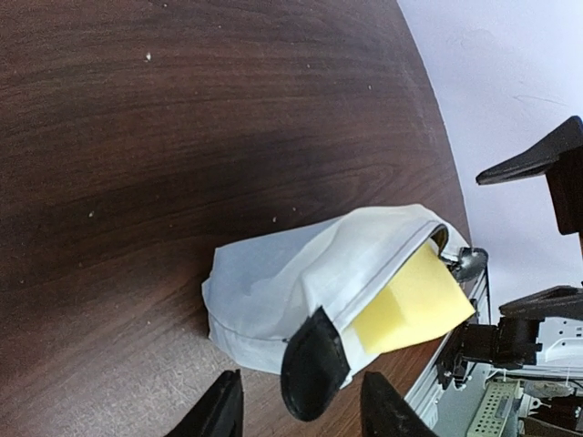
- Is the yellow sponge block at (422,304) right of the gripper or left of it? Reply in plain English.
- My answer: right.
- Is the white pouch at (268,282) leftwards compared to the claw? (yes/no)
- Yes.
